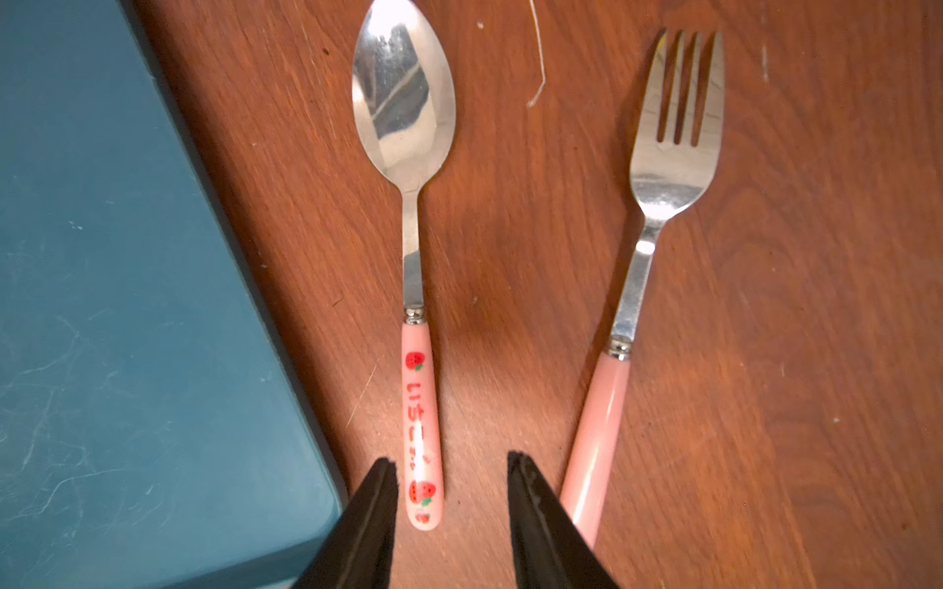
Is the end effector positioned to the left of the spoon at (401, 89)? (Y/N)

N

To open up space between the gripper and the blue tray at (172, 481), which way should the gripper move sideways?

Right

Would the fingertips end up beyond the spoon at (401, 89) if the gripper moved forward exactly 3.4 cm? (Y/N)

N

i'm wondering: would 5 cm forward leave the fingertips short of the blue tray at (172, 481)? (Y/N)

N

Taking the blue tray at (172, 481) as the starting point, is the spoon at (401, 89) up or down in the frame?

Up

